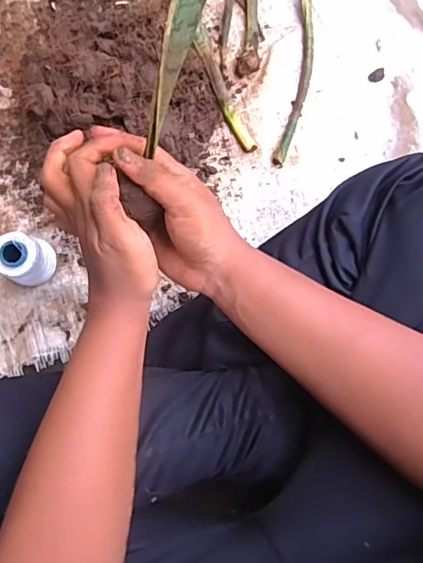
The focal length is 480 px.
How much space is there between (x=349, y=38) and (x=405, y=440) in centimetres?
54.0

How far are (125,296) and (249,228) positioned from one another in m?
0.28

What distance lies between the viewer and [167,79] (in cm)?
33.3

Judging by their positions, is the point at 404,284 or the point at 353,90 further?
the point at 353,90

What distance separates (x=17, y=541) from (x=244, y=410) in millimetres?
222

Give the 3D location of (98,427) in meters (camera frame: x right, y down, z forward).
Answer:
(-0.084, 0.106, 0.364)

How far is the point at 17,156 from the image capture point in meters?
0.57

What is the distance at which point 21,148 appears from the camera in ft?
1.89

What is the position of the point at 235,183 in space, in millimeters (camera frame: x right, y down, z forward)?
(30, -127, 617)

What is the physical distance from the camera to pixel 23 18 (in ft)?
1.92

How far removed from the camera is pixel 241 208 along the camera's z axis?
0.61 metres

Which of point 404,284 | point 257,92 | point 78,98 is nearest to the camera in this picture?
point 404,284

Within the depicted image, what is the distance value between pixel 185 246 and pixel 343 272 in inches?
6.51

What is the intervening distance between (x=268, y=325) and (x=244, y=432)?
0.414 ft

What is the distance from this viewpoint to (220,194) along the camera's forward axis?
2.014 ft

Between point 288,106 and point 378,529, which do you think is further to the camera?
point 288,106

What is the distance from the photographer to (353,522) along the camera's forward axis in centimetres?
42.6

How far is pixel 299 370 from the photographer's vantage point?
408 millimetres

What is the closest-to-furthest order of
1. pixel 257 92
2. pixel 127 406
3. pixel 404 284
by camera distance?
pixel 127 406
pixel 404 284
pixel 257 92

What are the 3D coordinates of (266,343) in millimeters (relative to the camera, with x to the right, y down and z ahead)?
(44, 49, 415)

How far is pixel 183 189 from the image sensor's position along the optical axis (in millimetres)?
377

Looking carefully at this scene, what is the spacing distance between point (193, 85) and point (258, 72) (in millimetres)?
92

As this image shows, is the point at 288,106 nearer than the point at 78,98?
No
